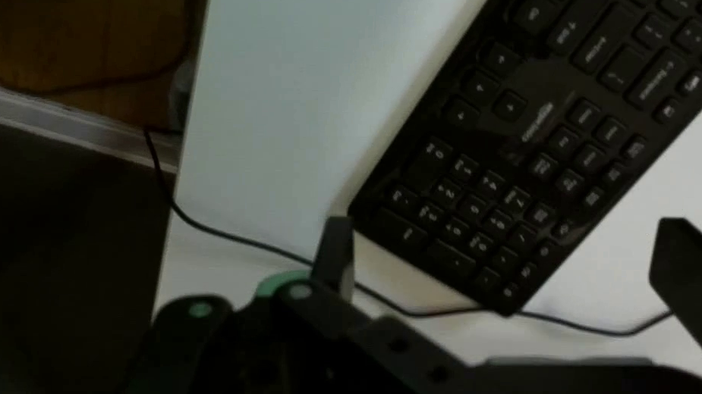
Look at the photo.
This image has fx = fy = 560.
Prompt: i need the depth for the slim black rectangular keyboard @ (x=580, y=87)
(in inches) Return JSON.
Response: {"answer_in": 11.8}

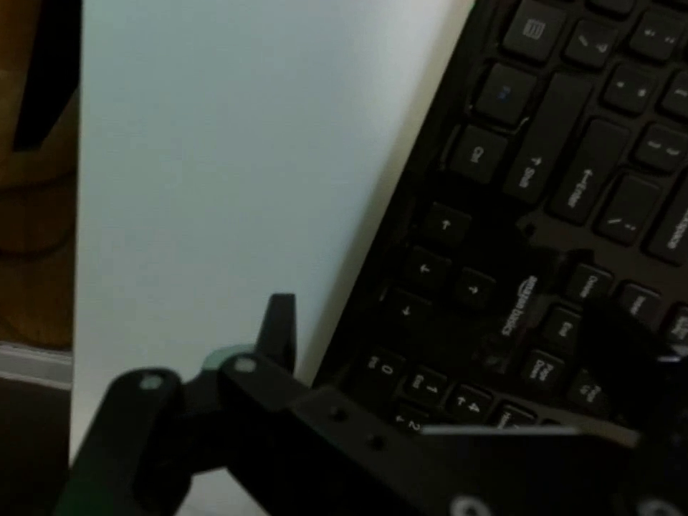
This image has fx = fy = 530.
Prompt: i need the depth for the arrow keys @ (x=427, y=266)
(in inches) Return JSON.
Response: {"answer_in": 8.3}

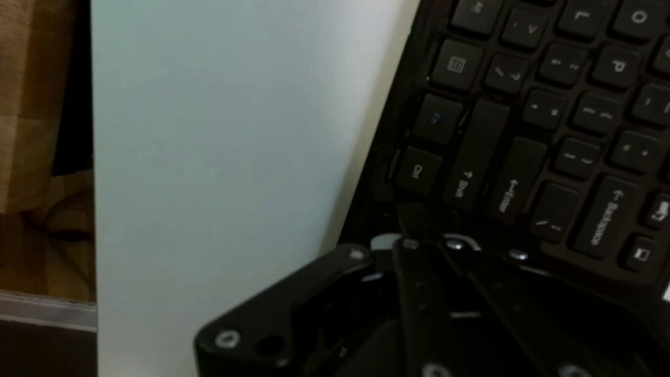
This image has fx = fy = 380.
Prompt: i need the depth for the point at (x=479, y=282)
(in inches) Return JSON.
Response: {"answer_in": 3.9}

